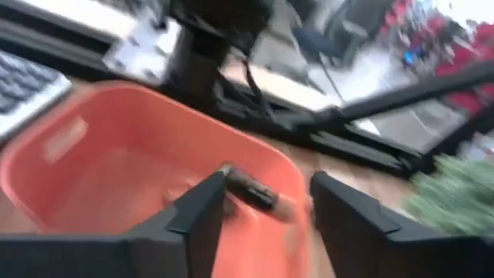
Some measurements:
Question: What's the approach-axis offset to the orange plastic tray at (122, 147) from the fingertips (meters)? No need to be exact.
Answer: about 0.08m

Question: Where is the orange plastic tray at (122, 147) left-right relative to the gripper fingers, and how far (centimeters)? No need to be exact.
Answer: left by 11cm

